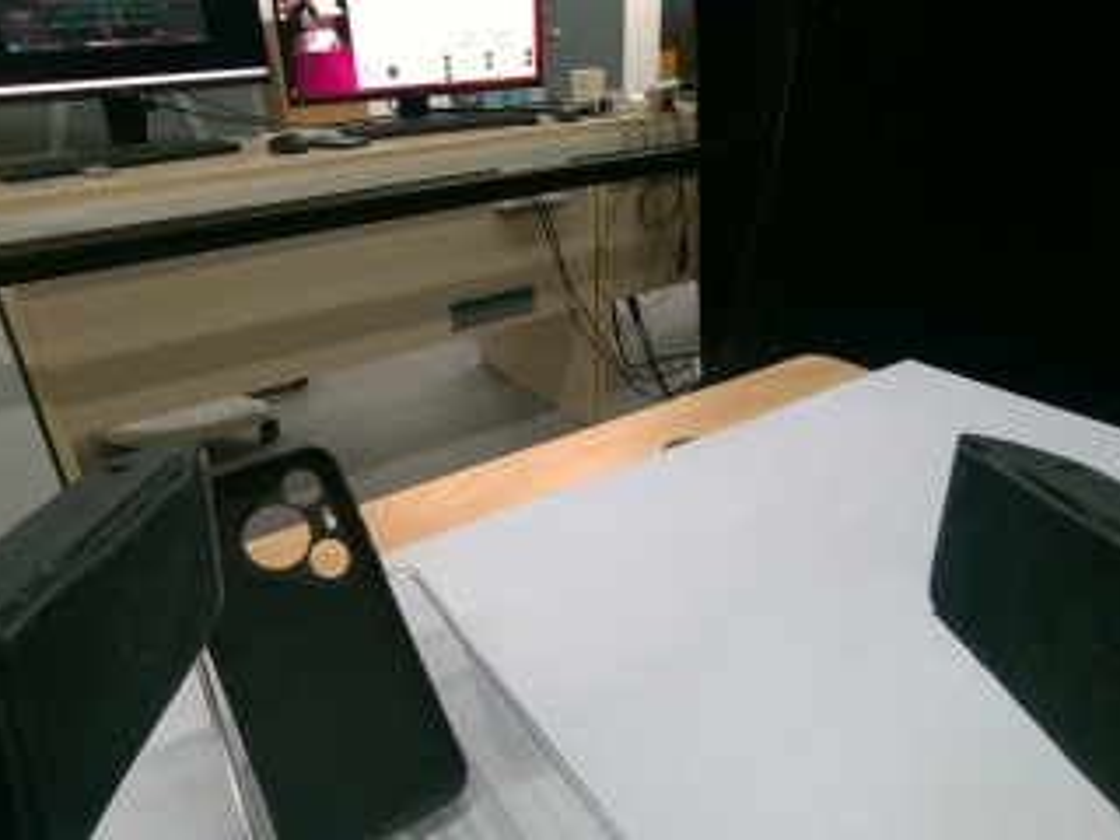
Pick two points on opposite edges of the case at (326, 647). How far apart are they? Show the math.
True span ≈ 7.8 cm
Edge pixels: (221, 686), (402, 619)
Apparent span = sqrt((402 - 221)^2 + (686 - 619)^2) = 193 px
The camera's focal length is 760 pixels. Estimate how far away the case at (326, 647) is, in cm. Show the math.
Distance from the camera = focal length * true span / apparent span = 760 * 7.8 / 193 = 30.7 cm
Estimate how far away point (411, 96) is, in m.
1.77
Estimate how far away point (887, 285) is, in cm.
145.1
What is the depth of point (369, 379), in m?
2.29
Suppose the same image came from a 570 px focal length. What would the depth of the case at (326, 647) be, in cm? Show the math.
Distance from the camera = focal length * true span / apparent span = 570 * 7.8 / 193 = 23.0 cm
